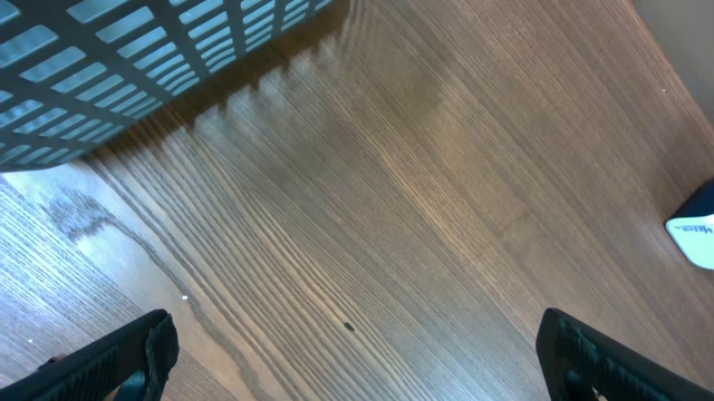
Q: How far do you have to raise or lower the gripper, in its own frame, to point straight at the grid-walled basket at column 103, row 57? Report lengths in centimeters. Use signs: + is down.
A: -5.8
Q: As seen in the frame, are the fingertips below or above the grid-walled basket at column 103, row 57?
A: below
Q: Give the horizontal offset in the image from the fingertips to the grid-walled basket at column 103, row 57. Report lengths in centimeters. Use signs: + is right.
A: -12.7
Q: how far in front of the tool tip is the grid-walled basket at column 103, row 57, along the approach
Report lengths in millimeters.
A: 123
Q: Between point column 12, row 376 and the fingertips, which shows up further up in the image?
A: the fingertips
